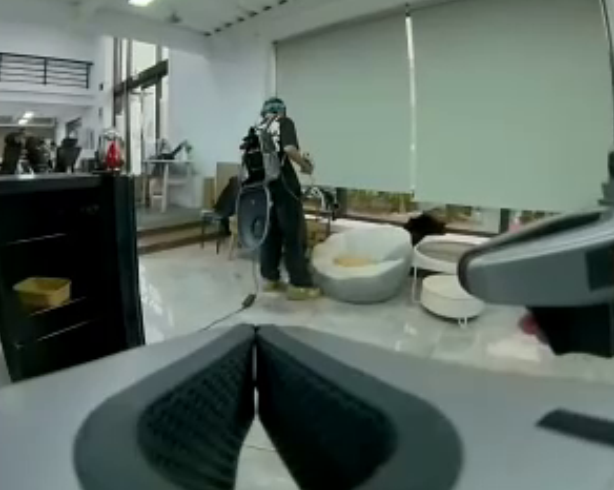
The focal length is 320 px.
1. Looking at this photo, would you say the spot at pixel (x=427, y=192) is nearer to the camera than the spot at pixel (x=339, y=320)? (yes/no)
No
2. What's the distance between the spot at pixel (x=472, y=234) and the spot at pixel (x=497, y=352)?
About 1.4 m
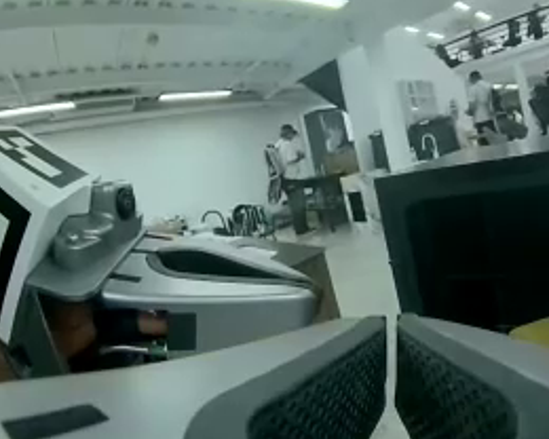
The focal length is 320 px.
3. Looking at this photo, would you say the spot at pixel (x=233, y=184) is nearer to the camera than the spot at pixel (x=319, y=47)? (yes/no)
No
4. What's the distance between the spot at pixel (x=167, y=64) and the spot at pixel (x=319, y=47)?
About 2.3 m
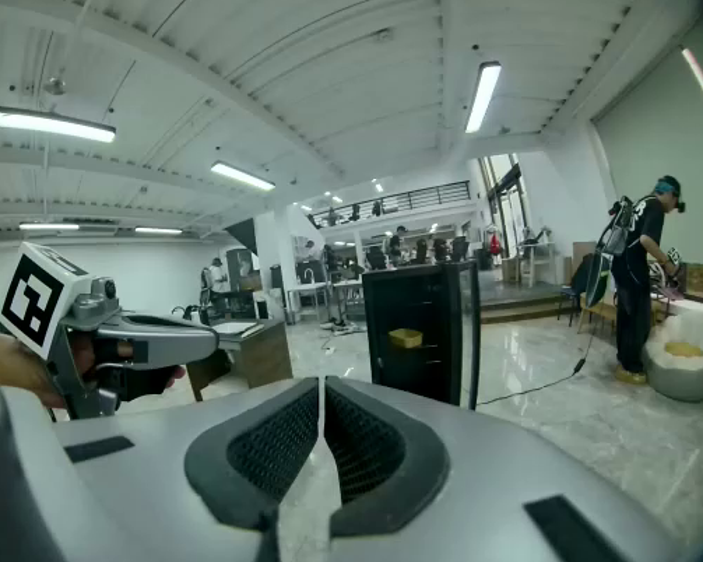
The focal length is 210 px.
5. Looking at this photo, would you say the spot at pixel (x=253, y=122) is nearer to the camera than the spot at pixel (x=373, y=146)? (yes/no)
Yes
6. What's the distance between the spot at pixel (x=371, y=119) and the spot at pixel (x=253, y=122)?
About 1.5 m
